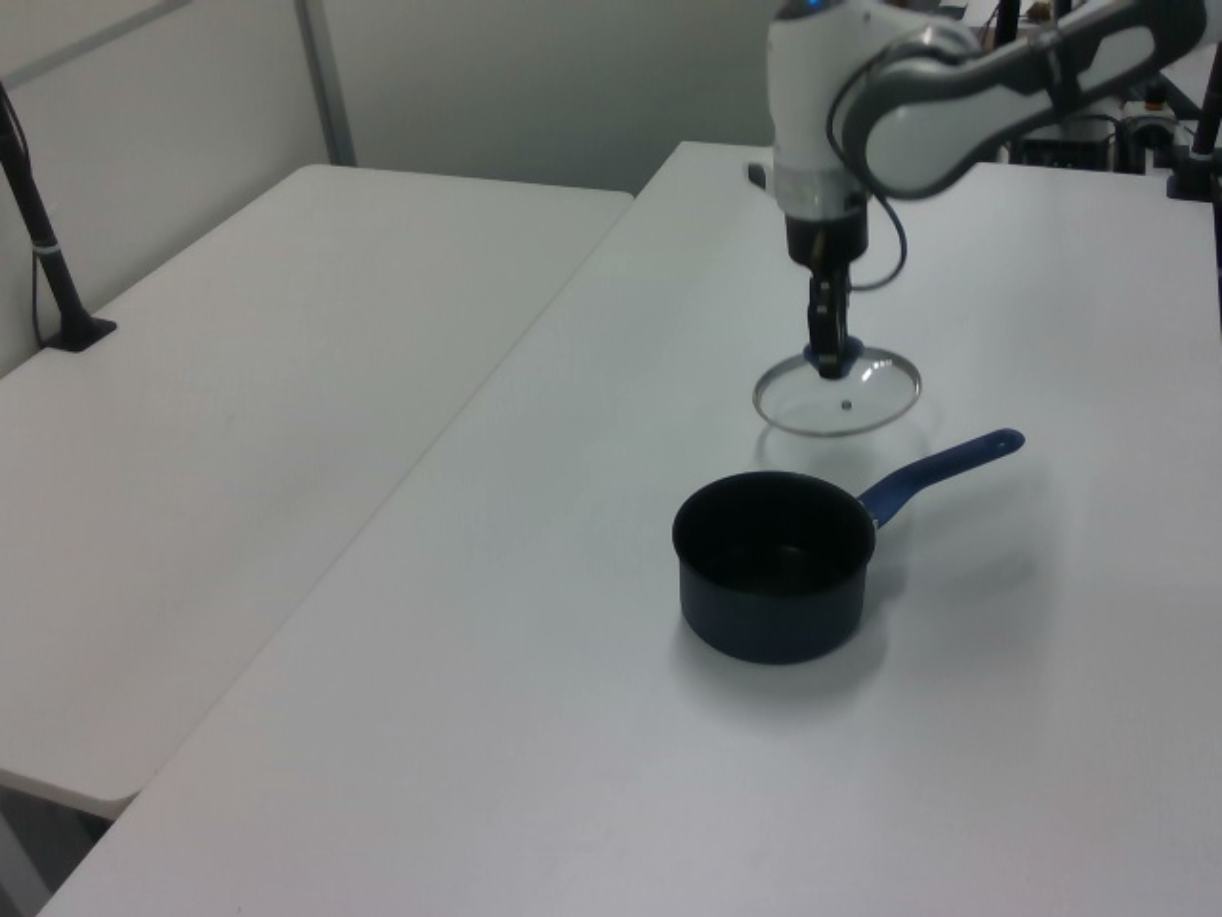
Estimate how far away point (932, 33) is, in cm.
93.5
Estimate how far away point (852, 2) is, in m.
0.932
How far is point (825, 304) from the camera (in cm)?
106.6
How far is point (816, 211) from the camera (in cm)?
102.6
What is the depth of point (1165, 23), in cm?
80.2
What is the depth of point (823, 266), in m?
1.066
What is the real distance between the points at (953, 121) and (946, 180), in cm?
4.9
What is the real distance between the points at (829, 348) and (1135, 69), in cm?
36.3
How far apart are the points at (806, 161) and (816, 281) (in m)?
0.123
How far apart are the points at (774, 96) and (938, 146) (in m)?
0.172
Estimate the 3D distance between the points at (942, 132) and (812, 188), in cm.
16.4
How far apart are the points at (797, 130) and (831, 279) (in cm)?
14.9
